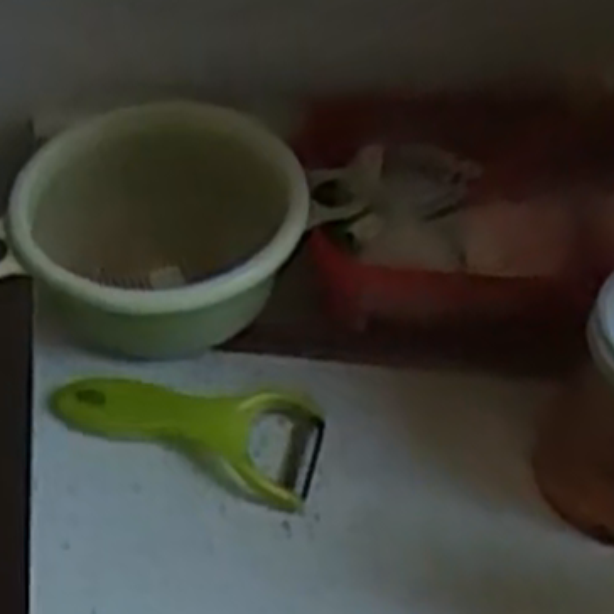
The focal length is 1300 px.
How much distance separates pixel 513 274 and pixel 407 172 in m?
0.091

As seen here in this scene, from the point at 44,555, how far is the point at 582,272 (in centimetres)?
28.8

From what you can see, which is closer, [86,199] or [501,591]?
[501,591]

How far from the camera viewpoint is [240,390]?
2.087ft

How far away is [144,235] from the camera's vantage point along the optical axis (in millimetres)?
698

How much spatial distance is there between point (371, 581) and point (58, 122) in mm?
293

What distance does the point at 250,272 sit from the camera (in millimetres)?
602

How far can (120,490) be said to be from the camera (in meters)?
0.597

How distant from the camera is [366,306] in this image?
0.660 metres

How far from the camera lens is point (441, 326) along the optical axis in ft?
2.174

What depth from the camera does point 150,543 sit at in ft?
1.910

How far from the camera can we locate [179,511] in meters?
0.595

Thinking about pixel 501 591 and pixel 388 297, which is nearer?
pixel 501 591

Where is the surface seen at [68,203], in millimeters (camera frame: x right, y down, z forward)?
(-127, -55, 689)

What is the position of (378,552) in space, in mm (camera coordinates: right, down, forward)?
(33, 113, 595)

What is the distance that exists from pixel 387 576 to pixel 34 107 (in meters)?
0.305

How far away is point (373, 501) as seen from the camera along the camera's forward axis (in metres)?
0.616

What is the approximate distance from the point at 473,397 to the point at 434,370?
0.078ft

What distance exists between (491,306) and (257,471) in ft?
0.475

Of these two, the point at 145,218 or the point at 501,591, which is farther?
the point at 145,218

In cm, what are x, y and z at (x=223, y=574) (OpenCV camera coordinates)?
(-3.7, 12.0, 57.9)
